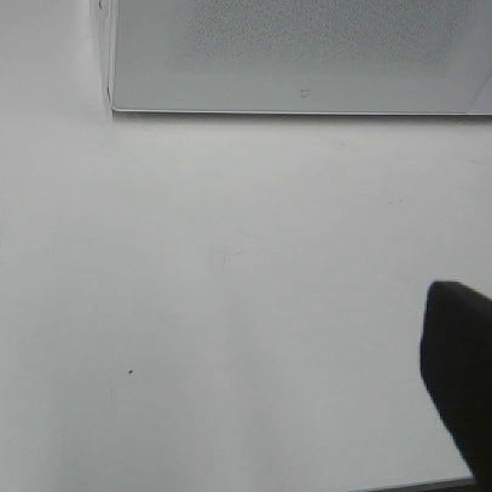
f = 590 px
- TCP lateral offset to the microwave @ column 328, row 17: 11.1 centimeters to the right
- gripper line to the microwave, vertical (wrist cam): 3.2 centimeters up
